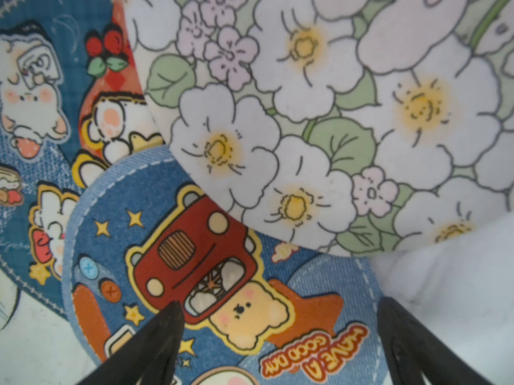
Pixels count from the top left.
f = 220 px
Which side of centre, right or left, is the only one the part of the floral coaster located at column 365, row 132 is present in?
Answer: right
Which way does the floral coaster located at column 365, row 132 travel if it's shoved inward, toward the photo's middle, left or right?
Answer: left
